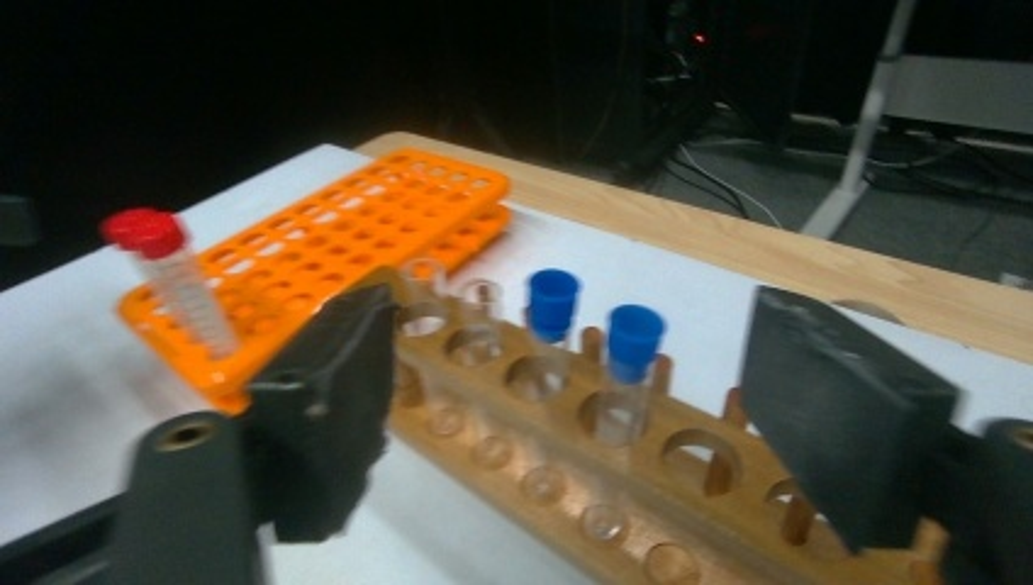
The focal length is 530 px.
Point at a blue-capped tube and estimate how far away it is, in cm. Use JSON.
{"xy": [637, 322], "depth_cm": 15.0}
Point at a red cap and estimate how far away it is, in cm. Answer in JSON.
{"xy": [142, 230], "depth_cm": 21.8}
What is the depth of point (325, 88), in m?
1.30
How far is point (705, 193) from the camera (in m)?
1.64
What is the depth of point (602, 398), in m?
0.17
